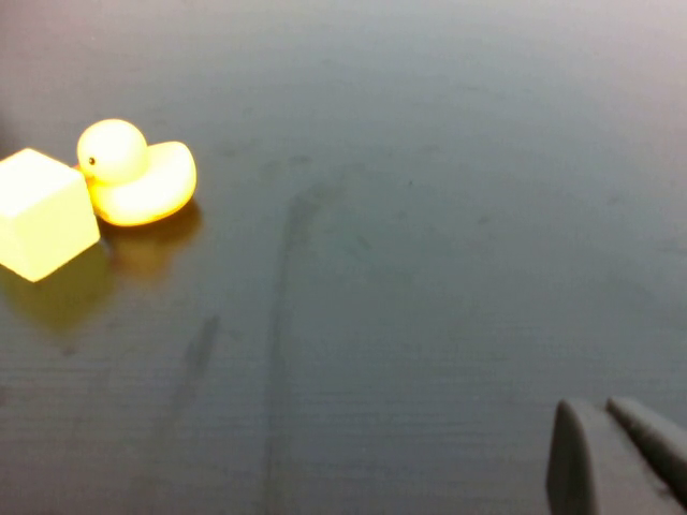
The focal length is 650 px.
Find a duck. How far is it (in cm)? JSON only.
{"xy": [133, 171], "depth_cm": 34.3}
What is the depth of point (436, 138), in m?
0.443
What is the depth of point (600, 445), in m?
0.098
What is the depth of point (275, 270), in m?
0.337
